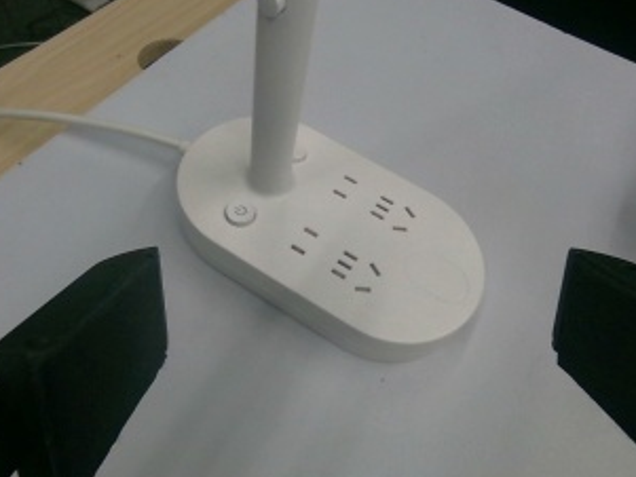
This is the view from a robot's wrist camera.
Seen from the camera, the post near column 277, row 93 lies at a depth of 19.2 cm.
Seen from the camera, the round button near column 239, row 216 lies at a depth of 23.7 cm.
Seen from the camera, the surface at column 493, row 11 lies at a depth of 43.6 cm.
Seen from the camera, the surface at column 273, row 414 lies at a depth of 22.1 cm.
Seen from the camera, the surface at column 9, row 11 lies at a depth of 135.6 cm.
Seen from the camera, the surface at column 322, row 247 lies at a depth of 23.7 cm.
